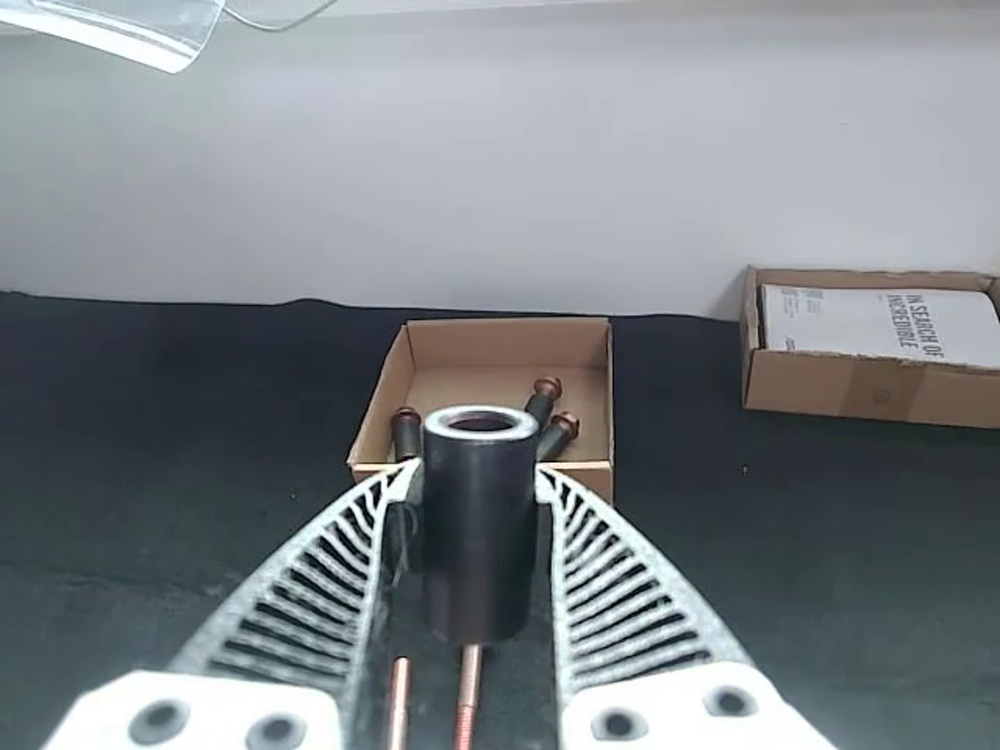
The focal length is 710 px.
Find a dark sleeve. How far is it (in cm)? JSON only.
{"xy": [480, 521], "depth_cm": 11.5}
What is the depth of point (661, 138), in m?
0.51
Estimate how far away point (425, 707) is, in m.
0.35
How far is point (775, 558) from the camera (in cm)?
39.4
